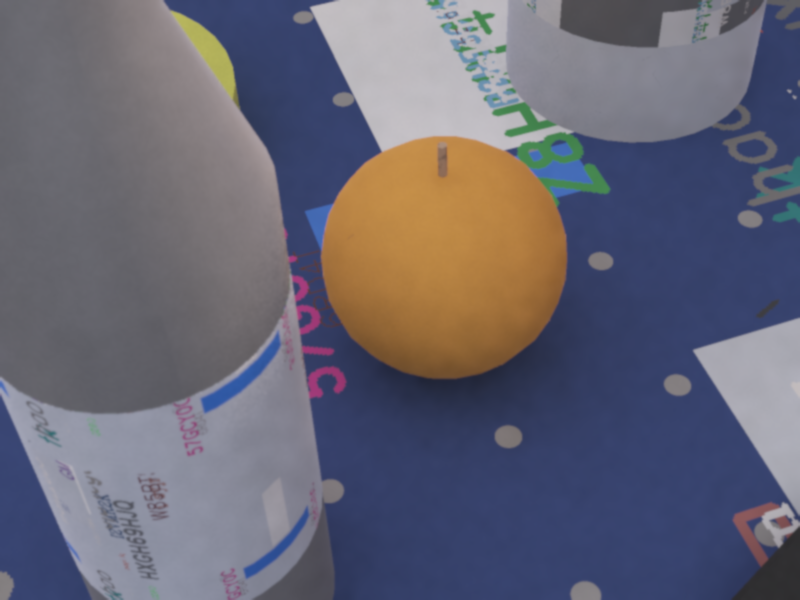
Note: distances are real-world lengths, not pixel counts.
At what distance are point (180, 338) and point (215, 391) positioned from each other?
0.018 metres

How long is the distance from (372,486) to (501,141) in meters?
0.146

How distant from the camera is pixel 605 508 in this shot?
343mm

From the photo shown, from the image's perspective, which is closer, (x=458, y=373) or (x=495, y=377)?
(x=458, y=373)

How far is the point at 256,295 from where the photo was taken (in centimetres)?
22.6

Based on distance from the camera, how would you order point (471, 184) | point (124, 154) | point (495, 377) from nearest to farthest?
point (124, 154) → point (471, 184) → point (495, 377)

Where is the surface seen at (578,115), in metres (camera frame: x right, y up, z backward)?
(0.061, 0.063, -0.437)

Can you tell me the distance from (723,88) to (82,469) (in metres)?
0.275

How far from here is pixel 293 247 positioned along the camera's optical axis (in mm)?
411

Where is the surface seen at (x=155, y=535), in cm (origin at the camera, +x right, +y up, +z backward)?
(-4.9, -4.7, -25.6)

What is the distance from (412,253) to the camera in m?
0.330

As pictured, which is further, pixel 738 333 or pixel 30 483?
pixel 738 333

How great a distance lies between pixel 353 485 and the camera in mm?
350

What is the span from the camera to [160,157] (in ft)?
0.657

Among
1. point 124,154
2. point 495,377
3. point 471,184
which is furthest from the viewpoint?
point 495,377

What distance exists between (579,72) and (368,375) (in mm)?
128

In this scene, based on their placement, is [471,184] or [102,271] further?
[471,184]

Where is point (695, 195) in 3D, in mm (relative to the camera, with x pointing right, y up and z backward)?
(97, 34, -420)

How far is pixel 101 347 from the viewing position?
0.212 m

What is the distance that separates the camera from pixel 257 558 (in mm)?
275

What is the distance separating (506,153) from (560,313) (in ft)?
0.192

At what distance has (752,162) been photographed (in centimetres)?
43.0

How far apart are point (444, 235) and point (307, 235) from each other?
95mm
